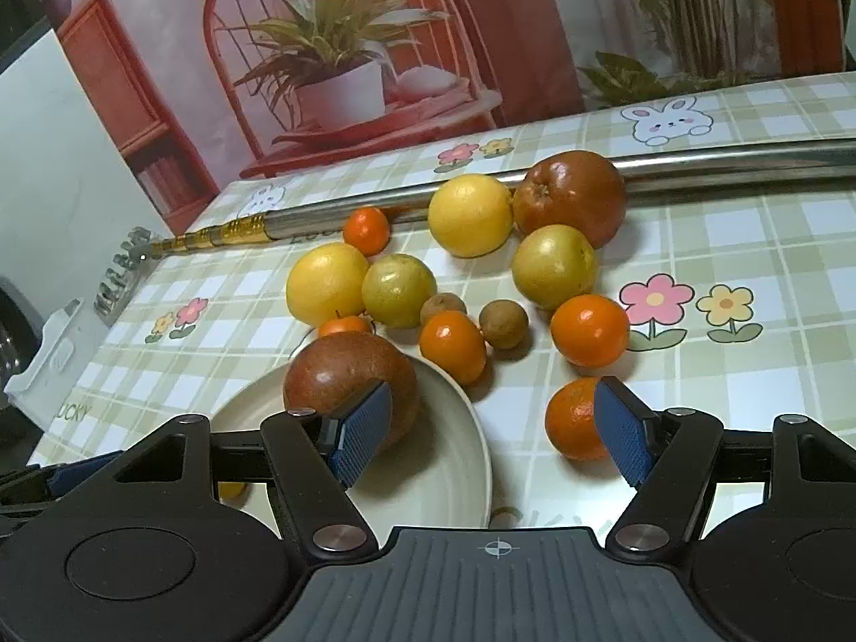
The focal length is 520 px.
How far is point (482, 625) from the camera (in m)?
0.044
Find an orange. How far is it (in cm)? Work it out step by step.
Position in the image: (574, 418)
Opposite edges: (568, 383), (579, 462)
Size in the image = sqrt((579 - 568)^2 + (462 - 383)^2) = 80 px
Actual size: about 3.5 cm
Distance from the camera = focal length * actual size / size in the image = 520 * 3.5 / 80 = 22.8 cm
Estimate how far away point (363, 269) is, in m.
0.342
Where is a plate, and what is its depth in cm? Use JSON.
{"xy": [439, 468], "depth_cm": 23.5}
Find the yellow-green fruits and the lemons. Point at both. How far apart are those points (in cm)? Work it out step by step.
Yellow-green fruits: pixel (554, 266), depth: about 27.8 cm
Lemons: pixel (472, 213), depth: about 33.9 cm
Difference in the image plane: about 5.8 cm
Depth difference = 33.9 - 27.8 = 6.1 cm
Total distance = sqrt(difference in the image plane^2 + depth difference^2) = sqrt(5.8^2 + 6.1^2) = 8.4 cm
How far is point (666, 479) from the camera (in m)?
0.072
